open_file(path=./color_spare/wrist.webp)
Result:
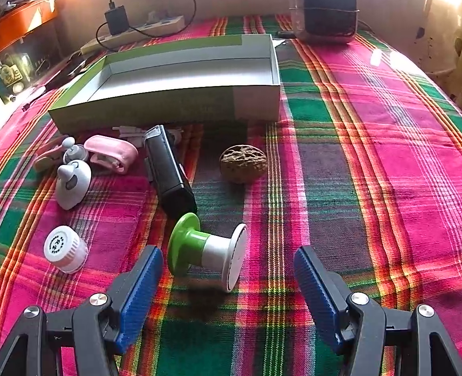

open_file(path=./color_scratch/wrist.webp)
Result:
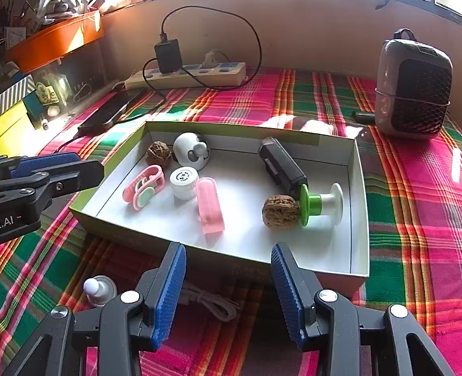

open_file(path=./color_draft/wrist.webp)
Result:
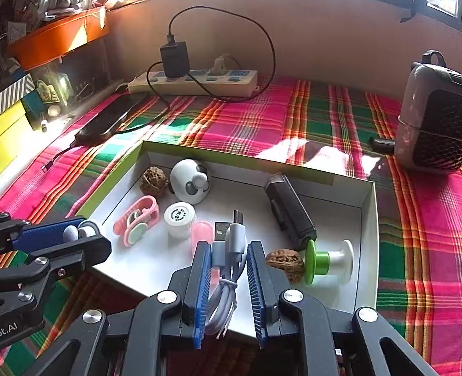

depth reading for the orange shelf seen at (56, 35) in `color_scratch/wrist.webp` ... 34.0 centimeters
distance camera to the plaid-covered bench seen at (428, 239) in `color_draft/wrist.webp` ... 18.1 centimeters
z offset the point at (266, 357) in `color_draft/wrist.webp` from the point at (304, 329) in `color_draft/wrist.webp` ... 7.2 centimeters
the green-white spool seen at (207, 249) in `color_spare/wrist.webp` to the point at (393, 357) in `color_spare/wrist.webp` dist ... 11.4 centimeters
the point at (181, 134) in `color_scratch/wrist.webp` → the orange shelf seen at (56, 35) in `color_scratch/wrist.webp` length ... 40.3 centimeters
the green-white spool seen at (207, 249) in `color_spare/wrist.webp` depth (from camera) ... 10.9 centimeters
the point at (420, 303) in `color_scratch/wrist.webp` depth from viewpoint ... 13.0 centimeters
